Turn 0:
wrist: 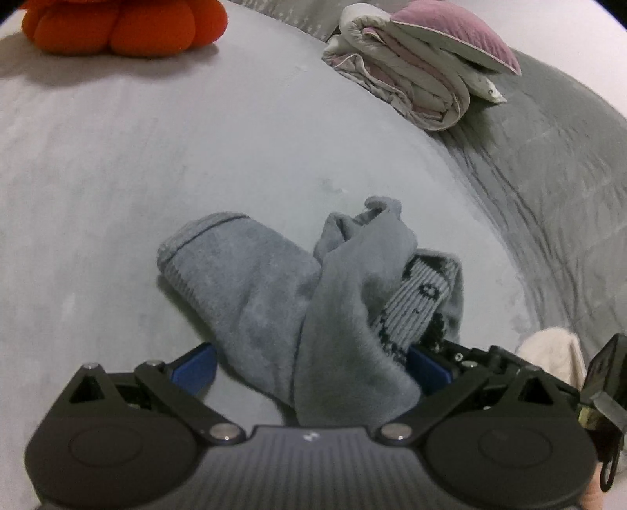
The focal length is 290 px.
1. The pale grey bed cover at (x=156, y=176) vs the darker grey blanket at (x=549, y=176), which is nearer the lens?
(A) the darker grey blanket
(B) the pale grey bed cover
B
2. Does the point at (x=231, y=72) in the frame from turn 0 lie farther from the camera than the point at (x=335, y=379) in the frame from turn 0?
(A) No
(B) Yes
B
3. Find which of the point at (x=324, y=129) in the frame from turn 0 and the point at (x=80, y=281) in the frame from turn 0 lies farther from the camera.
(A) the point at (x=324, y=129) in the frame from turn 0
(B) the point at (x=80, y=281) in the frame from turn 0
A
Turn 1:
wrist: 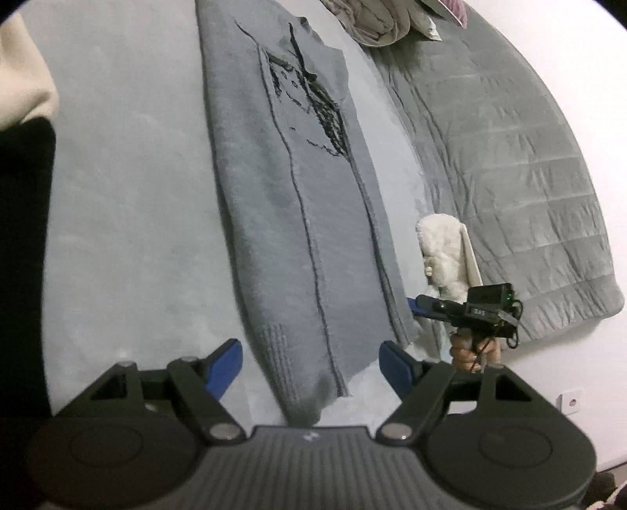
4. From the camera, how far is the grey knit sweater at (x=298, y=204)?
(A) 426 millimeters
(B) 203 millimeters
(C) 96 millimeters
B
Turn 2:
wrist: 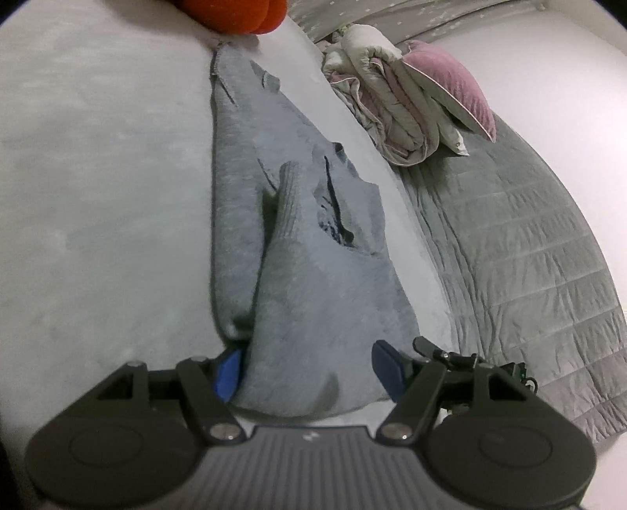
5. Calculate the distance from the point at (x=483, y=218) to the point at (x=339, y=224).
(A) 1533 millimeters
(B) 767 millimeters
B
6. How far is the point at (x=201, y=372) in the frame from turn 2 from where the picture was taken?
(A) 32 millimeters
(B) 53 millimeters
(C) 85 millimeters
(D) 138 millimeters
C
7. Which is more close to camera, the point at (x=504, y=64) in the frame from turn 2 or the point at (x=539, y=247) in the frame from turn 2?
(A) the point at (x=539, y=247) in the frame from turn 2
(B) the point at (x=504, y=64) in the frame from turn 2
A
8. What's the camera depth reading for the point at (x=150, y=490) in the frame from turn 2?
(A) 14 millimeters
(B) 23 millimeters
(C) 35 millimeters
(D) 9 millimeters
C
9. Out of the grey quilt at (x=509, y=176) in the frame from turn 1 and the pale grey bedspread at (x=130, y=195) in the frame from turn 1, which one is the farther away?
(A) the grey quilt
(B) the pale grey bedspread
A
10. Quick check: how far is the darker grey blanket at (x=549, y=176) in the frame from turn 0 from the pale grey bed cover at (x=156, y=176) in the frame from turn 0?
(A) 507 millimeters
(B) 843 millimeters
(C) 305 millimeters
B
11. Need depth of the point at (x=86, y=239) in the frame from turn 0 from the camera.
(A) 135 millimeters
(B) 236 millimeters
A
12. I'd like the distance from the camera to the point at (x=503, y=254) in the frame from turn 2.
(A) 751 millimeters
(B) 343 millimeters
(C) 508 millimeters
A
